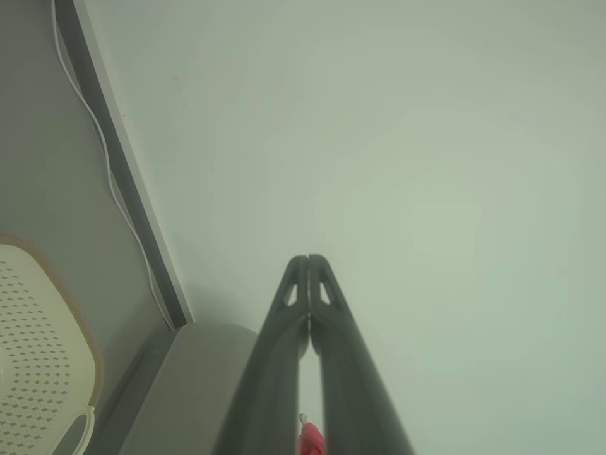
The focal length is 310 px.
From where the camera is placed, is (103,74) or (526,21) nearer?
(526,21)

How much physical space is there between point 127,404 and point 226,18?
80.9 cm

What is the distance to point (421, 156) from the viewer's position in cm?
67.5

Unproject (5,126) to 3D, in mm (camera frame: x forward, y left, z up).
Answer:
(503, 486, 165)

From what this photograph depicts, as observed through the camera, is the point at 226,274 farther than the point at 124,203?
Yes

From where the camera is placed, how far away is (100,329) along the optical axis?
0.674 metres

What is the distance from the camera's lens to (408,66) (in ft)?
1.963

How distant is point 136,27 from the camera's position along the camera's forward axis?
618 mm

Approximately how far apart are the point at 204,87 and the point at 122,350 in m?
0.639

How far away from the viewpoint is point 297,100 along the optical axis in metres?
0.650

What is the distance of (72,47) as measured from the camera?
631mm

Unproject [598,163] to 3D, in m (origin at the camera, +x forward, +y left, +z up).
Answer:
(0.636, -0.653, 0.143)

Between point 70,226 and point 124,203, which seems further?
point 124,203

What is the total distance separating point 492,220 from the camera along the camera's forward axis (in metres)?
0.725

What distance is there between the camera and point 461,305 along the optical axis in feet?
2.791

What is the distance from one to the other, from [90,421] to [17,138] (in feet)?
1.557

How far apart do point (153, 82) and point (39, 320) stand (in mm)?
499

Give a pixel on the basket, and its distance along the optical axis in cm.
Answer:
(3, 354), 44.9 cm
